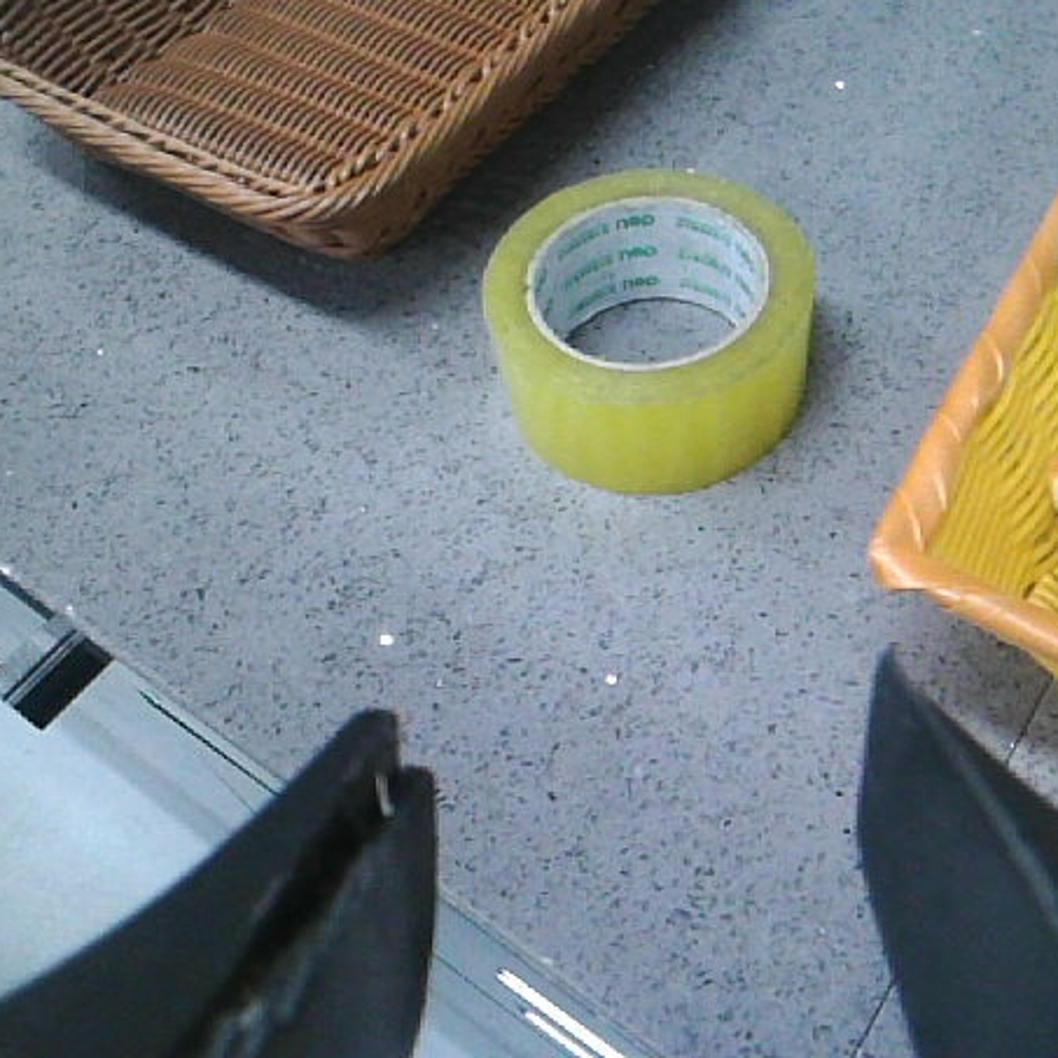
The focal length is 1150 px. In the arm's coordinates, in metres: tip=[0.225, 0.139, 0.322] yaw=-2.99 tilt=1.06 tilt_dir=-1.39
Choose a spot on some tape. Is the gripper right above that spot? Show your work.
Tape: at (610, 241)
Where the gripper would land: below the image
Gap right in the image ≈ -0.015 m
Gap up in the image ≈ 0.284 m
Image right, in the arm's axes = (cos(yaw), sin(yaw)) = (cos(-2.99), sin(-2.99)) = (-0.989, -0.151)
Image up, in the arm's axes = (-sin(yaw), cos(yaw)) = (0.151, -0.989)
Move = gap right × image right + gap up × image up = -0.015 × (-0.989, -0.151) + 0.284 × (0.151, -0.989) = (0.058, -0.279) m
Goal = tip + move = (0.225, 0.139) + (0.058, -0.279) = (0.283, -0.140) m
Length of the move = √(0.058² + (-0.279)²) = 0.285 m
Lined up (within 0.02 m)? 0.285 ≥ 0.02, so no
